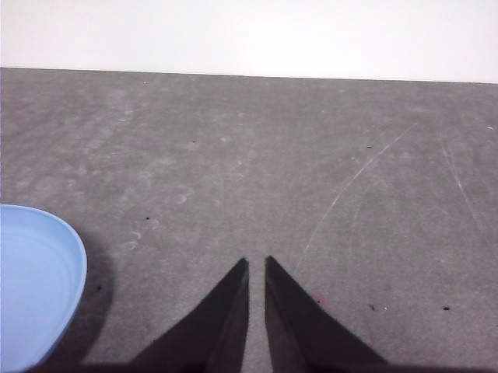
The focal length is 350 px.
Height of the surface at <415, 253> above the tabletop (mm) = 0
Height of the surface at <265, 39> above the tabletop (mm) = 70
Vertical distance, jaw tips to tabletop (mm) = 116
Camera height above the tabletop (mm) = 210
